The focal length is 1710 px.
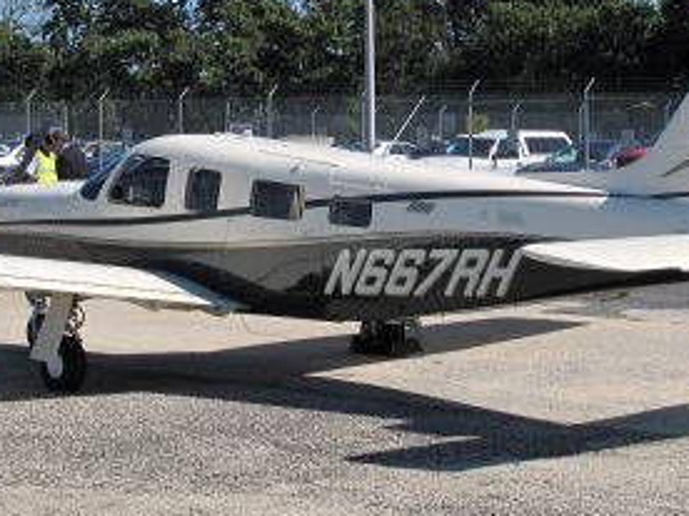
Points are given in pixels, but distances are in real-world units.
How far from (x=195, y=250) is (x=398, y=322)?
6.61ft

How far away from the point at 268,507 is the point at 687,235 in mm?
4174

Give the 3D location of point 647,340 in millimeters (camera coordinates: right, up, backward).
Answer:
(2869, -775, -16422)

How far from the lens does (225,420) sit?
12.2 m

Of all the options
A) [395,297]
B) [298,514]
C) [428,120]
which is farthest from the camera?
[428,120]

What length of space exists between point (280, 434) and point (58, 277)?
95.5 inches

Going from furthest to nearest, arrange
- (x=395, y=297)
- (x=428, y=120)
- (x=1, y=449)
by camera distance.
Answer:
1. (x=428, y=120)
2. (x=395, y=297)
3. (x=1, y=449)

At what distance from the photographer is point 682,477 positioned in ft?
33.3

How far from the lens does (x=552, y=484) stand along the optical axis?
32.6 ft

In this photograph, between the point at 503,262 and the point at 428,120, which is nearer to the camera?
the point at 503,262

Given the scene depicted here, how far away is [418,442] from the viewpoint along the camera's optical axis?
444 inches

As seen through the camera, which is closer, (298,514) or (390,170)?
(298,514)

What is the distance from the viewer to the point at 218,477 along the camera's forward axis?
1015 centimetres

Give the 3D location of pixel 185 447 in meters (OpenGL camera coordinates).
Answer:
(-1.03, -1.23, -11.12)

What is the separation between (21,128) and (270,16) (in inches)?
975

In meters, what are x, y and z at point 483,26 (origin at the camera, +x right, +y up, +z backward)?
(5.89, 9.88, -72.61)

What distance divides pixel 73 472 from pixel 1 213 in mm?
5382

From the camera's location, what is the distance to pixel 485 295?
41.3ft

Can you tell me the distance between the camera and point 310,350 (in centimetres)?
1566

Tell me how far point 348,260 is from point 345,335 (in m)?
3.42

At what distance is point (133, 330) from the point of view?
57.2 ft

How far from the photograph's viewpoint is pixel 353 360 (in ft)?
49.1

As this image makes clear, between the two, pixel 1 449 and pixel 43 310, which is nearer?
pixel 1 449
